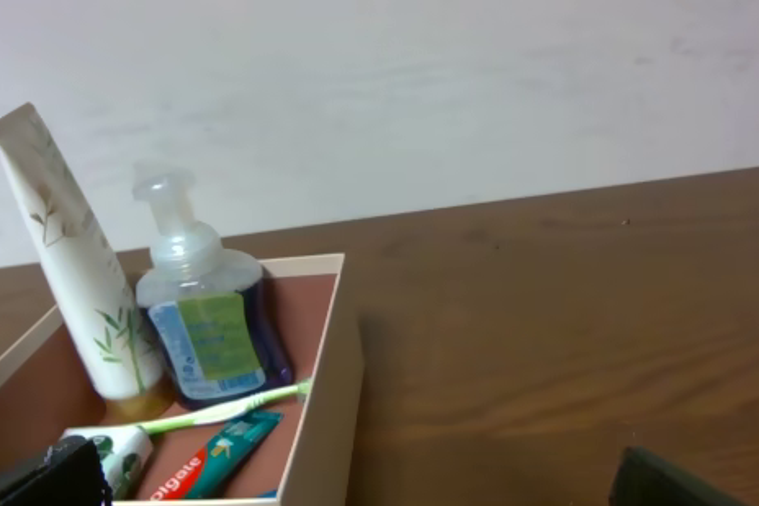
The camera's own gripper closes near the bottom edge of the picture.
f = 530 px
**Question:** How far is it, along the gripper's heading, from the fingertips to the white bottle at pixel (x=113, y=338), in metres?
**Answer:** about 0.211 metres

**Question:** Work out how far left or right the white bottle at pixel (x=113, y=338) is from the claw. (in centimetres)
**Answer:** left 14.7 centimetres

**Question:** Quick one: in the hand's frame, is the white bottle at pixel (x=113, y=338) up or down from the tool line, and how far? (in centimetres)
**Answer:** down 8.9 centimetres

